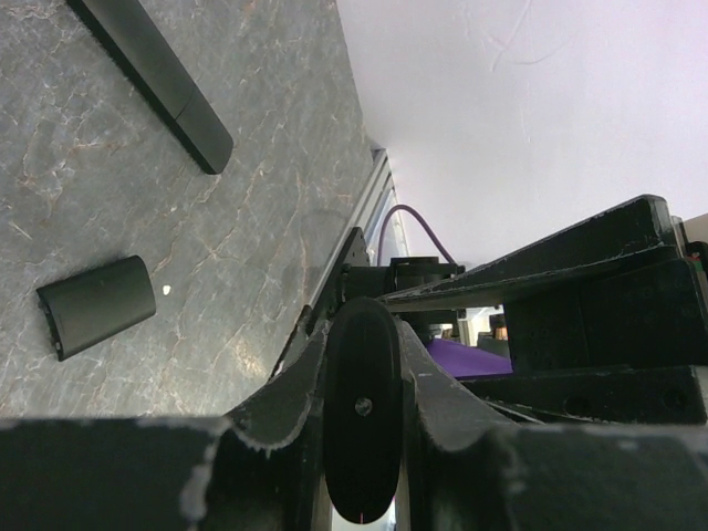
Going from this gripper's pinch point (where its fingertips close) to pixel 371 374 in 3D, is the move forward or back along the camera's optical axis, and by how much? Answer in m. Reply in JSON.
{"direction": "back", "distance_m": 0.049}

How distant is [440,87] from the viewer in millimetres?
711

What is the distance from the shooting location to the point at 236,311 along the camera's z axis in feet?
1.31

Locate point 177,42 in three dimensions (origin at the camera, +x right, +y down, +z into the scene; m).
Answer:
(-0.123, -0.156, 0.336)

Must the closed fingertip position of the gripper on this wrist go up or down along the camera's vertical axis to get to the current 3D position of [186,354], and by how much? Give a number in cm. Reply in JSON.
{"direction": "down", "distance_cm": 4.3}

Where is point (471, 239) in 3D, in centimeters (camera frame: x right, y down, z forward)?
(21.9, -4.8, 87.8)

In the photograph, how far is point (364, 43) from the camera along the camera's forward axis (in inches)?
27.37

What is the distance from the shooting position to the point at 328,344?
4.21 inches

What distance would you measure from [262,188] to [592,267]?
318mm

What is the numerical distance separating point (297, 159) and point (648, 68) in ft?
1.62

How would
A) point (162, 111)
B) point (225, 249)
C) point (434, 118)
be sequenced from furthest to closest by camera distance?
point (434, 118)
point (225, 249)
point (162, 111)

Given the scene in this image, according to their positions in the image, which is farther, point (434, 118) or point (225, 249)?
point (434, 118)

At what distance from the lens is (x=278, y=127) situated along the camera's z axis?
1.532 feet

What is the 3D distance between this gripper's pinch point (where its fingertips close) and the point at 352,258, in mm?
476

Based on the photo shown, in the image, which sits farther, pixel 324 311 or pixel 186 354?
pixel 324 311

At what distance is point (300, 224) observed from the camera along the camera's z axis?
0.51m

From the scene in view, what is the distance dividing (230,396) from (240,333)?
0.05 meters

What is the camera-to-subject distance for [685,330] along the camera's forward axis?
0.17 metres

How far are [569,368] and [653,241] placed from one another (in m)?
0.06

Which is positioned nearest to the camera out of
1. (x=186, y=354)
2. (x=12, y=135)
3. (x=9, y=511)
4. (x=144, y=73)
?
(x=9, y=511)

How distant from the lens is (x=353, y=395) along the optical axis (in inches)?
3.91

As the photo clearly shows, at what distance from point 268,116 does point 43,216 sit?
0.25 m

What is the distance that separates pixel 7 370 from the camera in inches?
8.85

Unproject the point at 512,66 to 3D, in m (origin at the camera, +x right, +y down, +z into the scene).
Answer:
(0.225, -0.282, 0.665)

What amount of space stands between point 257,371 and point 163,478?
0.41 metres

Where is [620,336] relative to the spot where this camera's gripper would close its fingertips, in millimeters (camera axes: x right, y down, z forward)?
(103, 9, 36)

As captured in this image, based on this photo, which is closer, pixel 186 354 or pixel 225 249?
pixel 186 354
